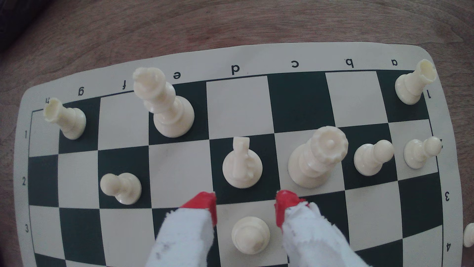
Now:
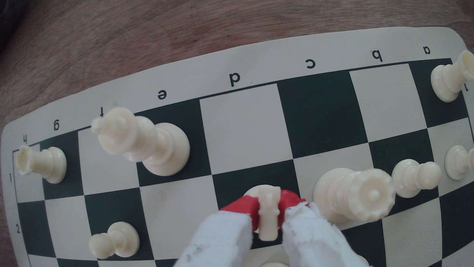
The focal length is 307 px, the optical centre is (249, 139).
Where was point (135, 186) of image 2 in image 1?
[145, 144]
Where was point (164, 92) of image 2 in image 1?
[178, 73]
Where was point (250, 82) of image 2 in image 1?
[247, 73]
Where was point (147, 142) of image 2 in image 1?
[167, 99]
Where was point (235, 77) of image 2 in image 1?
[235, 68]
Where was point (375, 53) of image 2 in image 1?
[348, 60]
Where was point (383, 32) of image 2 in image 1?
[357, 45]
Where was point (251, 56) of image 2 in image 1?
[250, 54]
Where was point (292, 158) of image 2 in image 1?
[273, 132]
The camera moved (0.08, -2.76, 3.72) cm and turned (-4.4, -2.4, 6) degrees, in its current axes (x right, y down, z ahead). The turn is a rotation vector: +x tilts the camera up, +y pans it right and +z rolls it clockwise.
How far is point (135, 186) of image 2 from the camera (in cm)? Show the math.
In image 1: (145, 144)
Lens distortion: too large to triangulate
Depth: about 14.0 cm
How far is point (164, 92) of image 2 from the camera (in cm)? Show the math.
In image 1: (178, 73)
Lens distortion: small
Without the rotation = (178, 73) rotated by (4.4, 2.4, -6) degrees = (182, 56)
Shift in y = 56 - 92 = -36 px
Pixels from centre = 56 - 139 = -83 px
Depth = (focal length * move down - pixels from centre * move ahead) / shift = (307 * (-2.76) - (-83) * 3.72) / (-36) = (-847.32 - (-308.76)) / (-36) = -538.56 / (-36) = 15.0 cm
